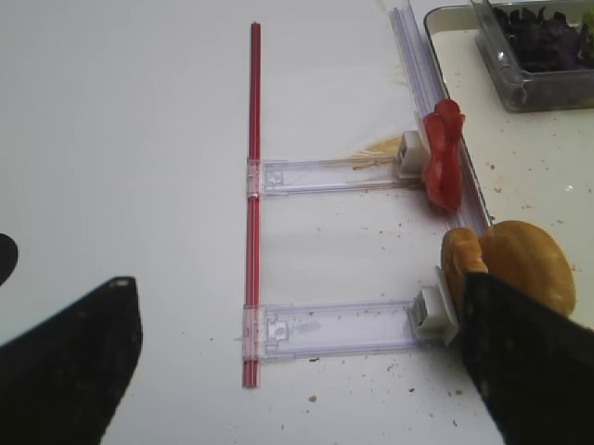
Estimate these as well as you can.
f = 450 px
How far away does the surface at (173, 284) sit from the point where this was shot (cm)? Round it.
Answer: ~36 cm
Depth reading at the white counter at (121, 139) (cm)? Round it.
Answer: ~44 cm
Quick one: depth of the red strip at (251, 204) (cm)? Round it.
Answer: ~39 cm
